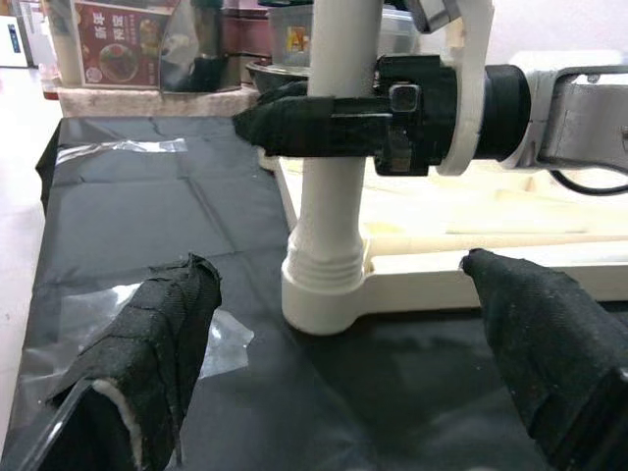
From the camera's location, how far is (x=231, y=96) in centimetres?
114.6

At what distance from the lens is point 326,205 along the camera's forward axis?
20.8 centimetres

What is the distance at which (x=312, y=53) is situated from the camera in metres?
0.183

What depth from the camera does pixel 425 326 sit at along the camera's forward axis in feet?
0.850

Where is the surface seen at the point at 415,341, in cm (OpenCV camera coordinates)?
(6.3, 6.3, 24.5)

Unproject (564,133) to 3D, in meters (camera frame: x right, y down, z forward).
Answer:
(0.122, -0.051, 0.191)

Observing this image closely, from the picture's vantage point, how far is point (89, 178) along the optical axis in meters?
0.441

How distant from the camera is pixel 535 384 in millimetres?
74

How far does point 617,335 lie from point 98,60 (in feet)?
3.921

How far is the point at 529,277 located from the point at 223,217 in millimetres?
323

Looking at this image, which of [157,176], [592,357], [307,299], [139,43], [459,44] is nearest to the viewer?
[592,357]

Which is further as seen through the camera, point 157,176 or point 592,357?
point 157,176

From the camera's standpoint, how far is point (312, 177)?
0.203m

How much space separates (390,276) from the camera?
246 mm

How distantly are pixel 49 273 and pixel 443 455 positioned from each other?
271mm

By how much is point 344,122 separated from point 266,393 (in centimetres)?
13.8

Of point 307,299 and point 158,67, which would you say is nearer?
point 307,299

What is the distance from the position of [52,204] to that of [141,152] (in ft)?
0.575

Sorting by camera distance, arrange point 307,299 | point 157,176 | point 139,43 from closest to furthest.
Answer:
point 307,299 < point 157,176 < point 139,43

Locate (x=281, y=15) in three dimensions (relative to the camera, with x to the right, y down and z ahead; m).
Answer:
(-0.073, -0.534, 0.945)

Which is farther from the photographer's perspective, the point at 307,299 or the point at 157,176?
the point at 157,176

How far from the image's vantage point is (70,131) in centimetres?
60.7

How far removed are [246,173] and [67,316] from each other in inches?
11.22
